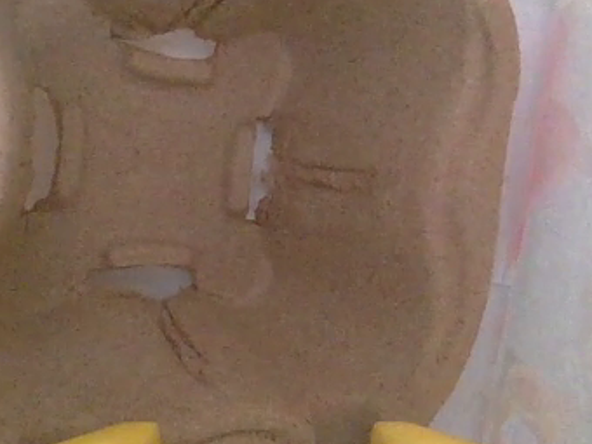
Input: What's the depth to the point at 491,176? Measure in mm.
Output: 119 mm
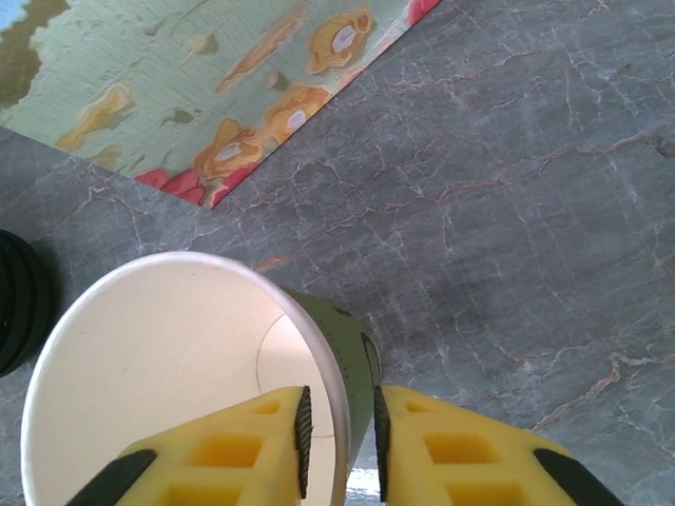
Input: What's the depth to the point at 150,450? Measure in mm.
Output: 63 mm
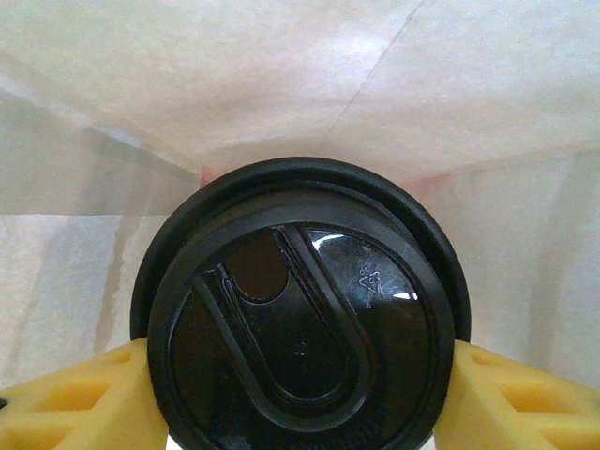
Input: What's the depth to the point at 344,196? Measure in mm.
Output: 84 mm
